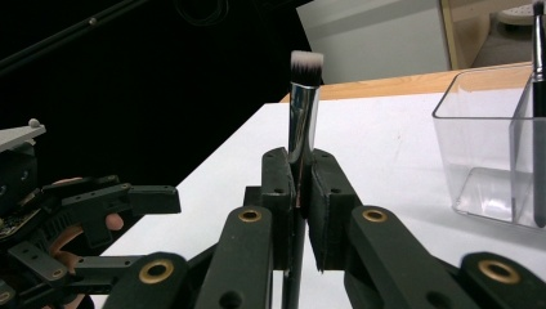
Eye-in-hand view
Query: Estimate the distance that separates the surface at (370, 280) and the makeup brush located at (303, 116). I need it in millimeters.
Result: The straight-line distance between the surface at (370, 280) and the makeup brush located at (303, 116) is 48 millimeters.
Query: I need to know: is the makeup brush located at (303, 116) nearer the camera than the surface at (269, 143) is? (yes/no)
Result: Yes
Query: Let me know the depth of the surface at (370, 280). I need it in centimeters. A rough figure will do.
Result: The estimated depth of the surface at (370, 280) from the camera is 7 centimeters.
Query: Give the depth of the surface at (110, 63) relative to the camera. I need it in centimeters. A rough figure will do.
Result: The camera is separated from the surface at (110, 63) by 110 centimeters.
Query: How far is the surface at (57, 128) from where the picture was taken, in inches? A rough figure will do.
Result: The surface at (57, 128) has a depth from the camera of 39 inches.
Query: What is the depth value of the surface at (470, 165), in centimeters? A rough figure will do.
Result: The camera is separated from the surface at (470, 165) by 20 centimeters.
